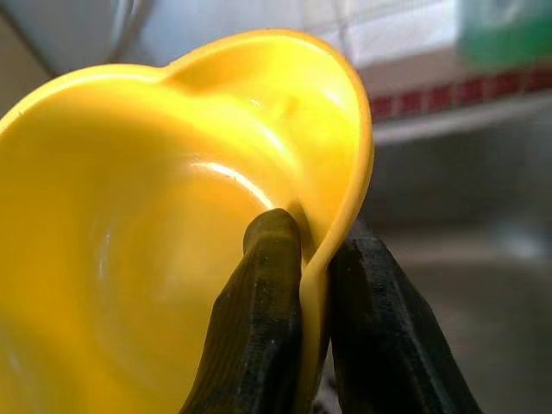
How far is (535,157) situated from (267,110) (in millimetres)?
204

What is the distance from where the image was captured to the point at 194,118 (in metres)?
0.111

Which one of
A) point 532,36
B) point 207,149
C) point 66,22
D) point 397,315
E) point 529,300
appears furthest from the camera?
point 66,22

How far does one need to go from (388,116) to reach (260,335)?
22.0 centimetres

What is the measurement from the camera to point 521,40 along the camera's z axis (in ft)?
0.703

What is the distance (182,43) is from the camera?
32.1 centimetres

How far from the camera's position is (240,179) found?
0.119 metres

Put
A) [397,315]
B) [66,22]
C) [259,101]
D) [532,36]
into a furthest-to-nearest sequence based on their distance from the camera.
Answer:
1. [66,22]
2. [532,36]
3. [259,101]
4. [397,315]

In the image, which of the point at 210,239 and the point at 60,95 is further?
the point at 210,239

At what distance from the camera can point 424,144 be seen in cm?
22.9

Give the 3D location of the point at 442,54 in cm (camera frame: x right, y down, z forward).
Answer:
(13.4, -11.5, 26.9)

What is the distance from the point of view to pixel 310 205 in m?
0.089

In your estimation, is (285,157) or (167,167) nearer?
(285,157)

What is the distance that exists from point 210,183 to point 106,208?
0.137 ft

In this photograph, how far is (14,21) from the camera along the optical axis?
13.30 inches

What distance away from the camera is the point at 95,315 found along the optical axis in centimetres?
12.8

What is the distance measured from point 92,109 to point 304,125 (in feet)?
0.215

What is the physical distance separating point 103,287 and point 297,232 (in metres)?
0.089

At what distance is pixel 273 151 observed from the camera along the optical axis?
0.105m

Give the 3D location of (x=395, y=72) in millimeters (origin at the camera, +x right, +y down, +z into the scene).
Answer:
(98, -103, 274)

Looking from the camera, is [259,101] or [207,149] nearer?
[259,101]

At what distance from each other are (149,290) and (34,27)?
1.142ft

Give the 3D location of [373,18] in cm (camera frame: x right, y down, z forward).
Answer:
(8.1, -14.8, 27.7)
